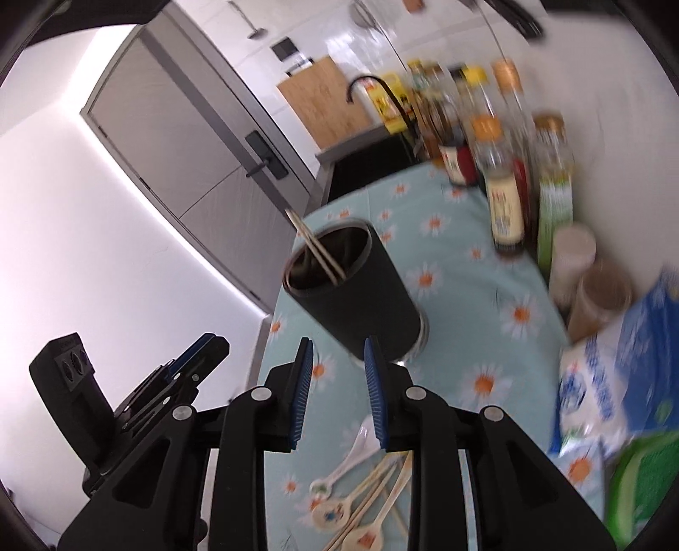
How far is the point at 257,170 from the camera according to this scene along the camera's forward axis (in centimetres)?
112.8

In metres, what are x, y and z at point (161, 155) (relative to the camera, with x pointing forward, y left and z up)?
(1.061, 0.959, 0.687)

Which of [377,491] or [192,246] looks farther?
[192,246]

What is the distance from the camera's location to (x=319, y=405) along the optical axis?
0.329 metres

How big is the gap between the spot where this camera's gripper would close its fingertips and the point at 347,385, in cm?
22.6

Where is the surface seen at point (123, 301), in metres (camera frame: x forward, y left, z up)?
(1.044, 1.135, -0.108)

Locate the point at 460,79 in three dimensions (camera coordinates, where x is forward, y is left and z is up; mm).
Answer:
(272, -188, 307)

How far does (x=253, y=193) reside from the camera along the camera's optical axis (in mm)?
1258

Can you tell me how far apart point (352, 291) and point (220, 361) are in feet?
0.407

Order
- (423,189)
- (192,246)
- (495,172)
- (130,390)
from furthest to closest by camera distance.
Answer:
(192,246), (130,390), (423,189), (495,172)

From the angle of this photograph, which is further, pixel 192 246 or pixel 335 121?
pixel 192 246

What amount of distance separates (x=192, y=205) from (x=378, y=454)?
1.518 m

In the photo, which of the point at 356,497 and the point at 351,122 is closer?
the point at 356,497

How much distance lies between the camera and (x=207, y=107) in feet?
2.964

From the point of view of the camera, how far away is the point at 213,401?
137.6 centimetres

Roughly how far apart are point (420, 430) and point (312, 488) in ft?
0.937

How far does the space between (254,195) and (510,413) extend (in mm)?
1361

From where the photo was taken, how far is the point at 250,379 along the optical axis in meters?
1.673

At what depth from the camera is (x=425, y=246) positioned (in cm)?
42.1

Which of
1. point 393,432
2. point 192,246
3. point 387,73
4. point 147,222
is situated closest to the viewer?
point 393,432

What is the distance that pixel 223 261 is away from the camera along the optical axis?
63.11 inches

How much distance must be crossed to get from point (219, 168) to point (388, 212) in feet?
3.362

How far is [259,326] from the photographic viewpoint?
6.381 feet

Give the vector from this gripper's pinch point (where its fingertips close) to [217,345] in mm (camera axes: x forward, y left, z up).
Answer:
(51, 91, -12)

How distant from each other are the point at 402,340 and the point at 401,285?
0.067 m

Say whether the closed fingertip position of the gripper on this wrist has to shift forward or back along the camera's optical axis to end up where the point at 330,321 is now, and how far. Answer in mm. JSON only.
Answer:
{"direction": "forward", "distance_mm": 127}

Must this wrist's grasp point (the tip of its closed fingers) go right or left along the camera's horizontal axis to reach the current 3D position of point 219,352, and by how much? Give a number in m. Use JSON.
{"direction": "left", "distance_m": 0.090}
